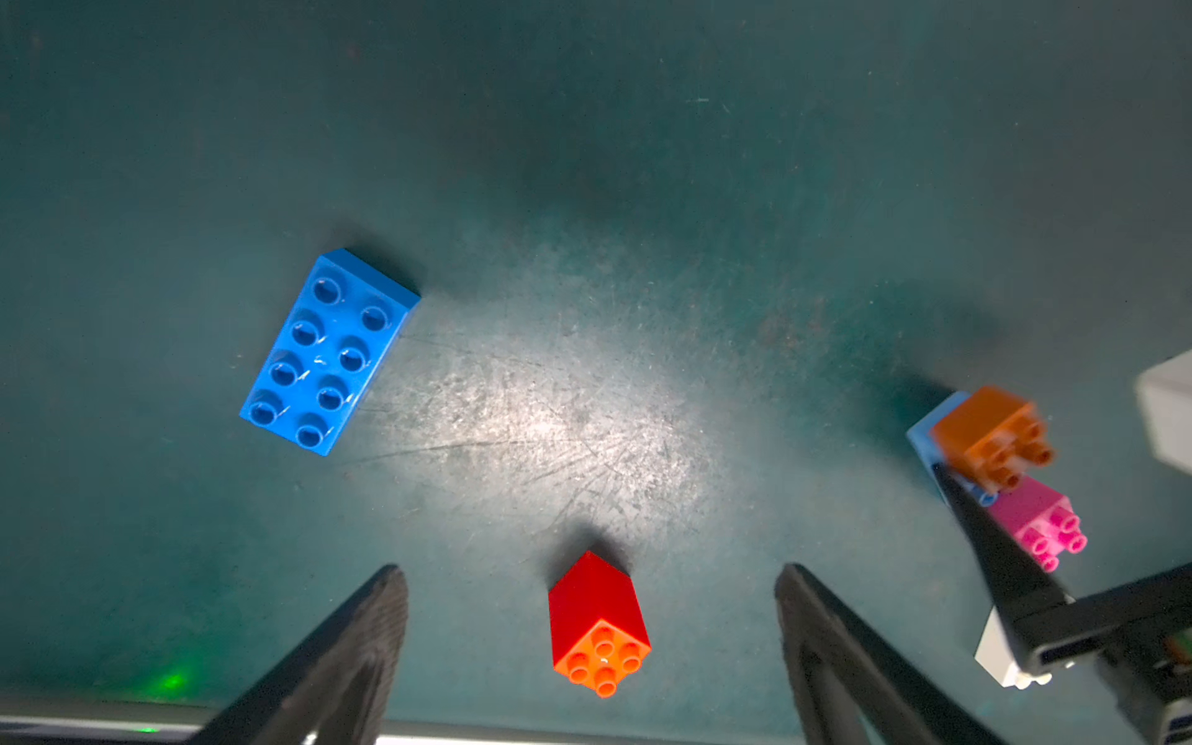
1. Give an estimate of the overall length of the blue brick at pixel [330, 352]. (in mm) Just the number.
65
